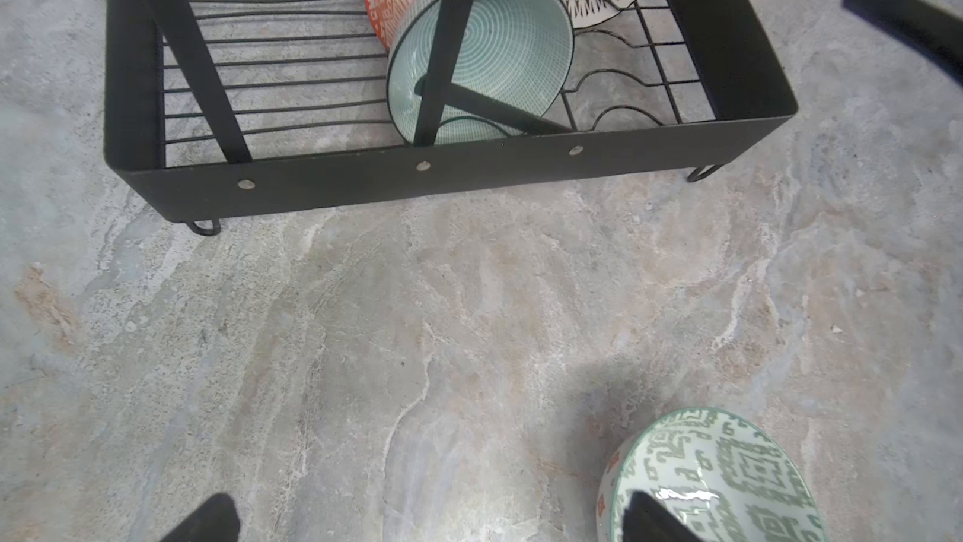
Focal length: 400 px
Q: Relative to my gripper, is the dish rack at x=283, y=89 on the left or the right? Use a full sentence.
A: Measured against the claw, the dish rack at x=283, y=89 lies left.
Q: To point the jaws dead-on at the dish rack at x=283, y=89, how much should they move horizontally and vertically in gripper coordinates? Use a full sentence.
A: To center the dish rack at x=283, y=89 on the tool axis, the gripper moves 10.4 centimetres left and 7.6 centimetres up.
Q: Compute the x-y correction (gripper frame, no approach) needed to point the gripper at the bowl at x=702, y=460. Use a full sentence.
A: Aligning the claw with the bowl at x=702, y=460 in the gripper's frame takes 16.7 centimetres right and 11.0 centimetres down.
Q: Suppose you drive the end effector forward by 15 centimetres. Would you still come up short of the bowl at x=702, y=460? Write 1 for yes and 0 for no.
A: 0
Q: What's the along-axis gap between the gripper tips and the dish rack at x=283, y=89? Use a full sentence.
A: The gripper's remaining advance to be level with the dish rack at x=283, y=89 is 26.0 centimetres.
